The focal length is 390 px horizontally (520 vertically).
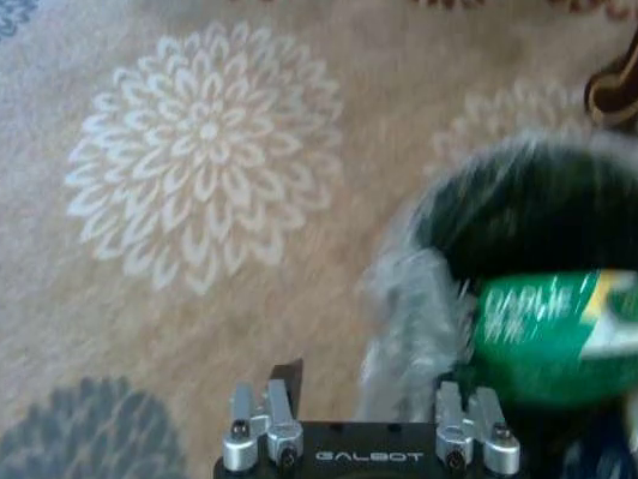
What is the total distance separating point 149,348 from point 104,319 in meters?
0.074

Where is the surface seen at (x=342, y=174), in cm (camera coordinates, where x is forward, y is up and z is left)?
(61.4, 7.7, -3.7)

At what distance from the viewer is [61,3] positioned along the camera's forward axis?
859mm

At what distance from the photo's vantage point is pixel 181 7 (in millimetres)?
833

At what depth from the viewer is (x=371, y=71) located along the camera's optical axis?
72.0cm

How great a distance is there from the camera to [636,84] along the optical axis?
0.567 m

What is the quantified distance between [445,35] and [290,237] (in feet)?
1.503

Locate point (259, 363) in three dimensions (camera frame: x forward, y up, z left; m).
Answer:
(0.486, -0.115, 0.073)

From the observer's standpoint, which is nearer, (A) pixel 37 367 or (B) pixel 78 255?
(A) pixel 37 367

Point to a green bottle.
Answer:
(572,330)

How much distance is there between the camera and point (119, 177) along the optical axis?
0.633 meters

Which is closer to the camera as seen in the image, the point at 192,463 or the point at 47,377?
the point at 192,463

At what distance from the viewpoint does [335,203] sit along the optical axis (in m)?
0.589

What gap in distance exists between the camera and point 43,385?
0.489m

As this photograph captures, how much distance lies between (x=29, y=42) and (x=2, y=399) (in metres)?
0.573

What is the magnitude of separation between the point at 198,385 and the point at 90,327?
16.5 centimetres

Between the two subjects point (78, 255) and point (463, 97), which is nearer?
point (78, 255)

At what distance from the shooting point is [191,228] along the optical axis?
58.1 centimetres
